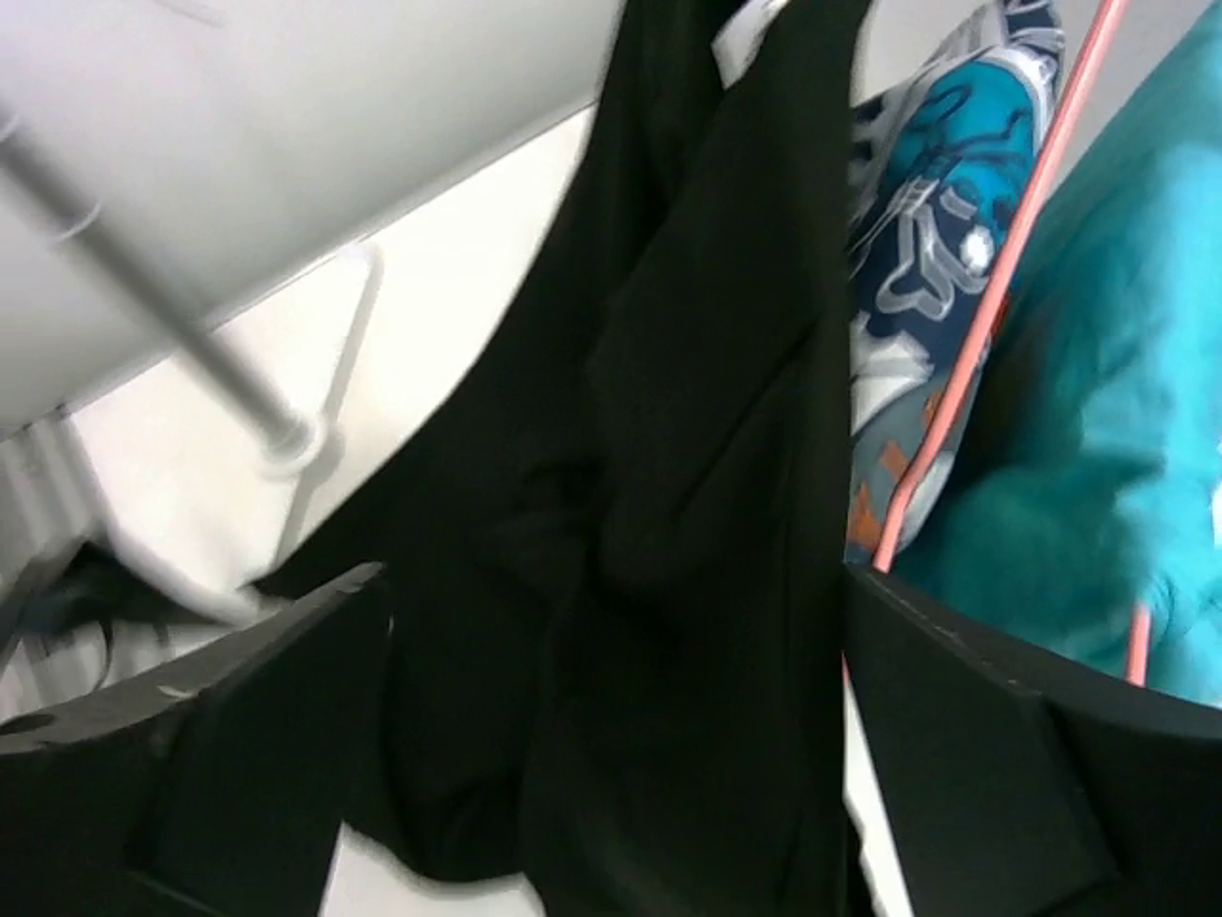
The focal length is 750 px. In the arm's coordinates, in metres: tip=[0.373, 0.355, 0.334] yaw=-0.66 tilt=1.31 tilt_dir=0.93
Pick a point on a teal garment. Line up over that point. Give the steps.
Teal garment: at (1108, 421)
Going straight down, the gripper lands at: (661, 756)
Error right in the image ≈ 0.147 m
Error up in the image ≈ 0.067 m
Image right, in the arm's axes = (cos(yaw), sin(yaw)) = (cos(-0.66), sin(-0.66)) = (0.790, -0.613)
Image up, in the arm's axes = (-sin(yaw), cos(yaw)) = (0.613, 0.790)
Move = error right · image right + error up · image up = 0.147 · (0.790, -0.613) + 0.067 · (0.613, 0.790) = (0.157, -0.037) m
Target = tip + move = (0.373, 0.355) + (0.157, -0.037) = (0.530, 0.318) m
Distance to move = √(0.157² + (-0.037)²) = 0.161 m
Lined up before the move (within 0.02 m)? 0.161 ≥ 0.02, so no
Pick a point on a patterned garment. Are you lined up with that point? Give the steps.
Patterned garment: at (936, 230)
Going straight down, the gripper lands at: (661, 756)
Error right in the image ≈ 0.100 m
Error up in the image ≈ 0.126 m
Image right, in the arm's axes = (cos(yaw), sin(yaw)) = (cos(-0.66), sin(-0.66)) = (0.790, -0.613)
Image up, in the arm's axes = (-sin(yaw), cos(yaw)) = (0.613, 0.790)
Move = error right · image right + error up · image up = 0.100 · (0.790, -0.613) + 0.126 · (0.613, 0.790) = (0.156, 0.038) m
Target = tip + move = (0.373, 0.355) + (0.156, 0.038) = (0.529, 0.393) m
Distance to move = √(0.156² + 0.038²) = 0.161 m
Lined up (within 0.02 m)? 0.161 ≥ 0.02, so no
